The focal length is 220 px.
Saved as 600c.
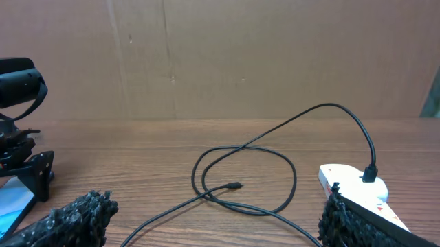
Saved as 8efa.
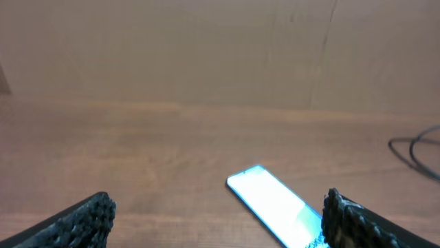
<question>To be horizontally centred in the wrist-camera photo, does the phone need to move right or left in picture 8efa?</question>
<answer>left</answer>
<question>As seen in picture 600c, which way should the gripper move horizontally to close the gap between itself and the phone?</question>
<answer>left</answer>
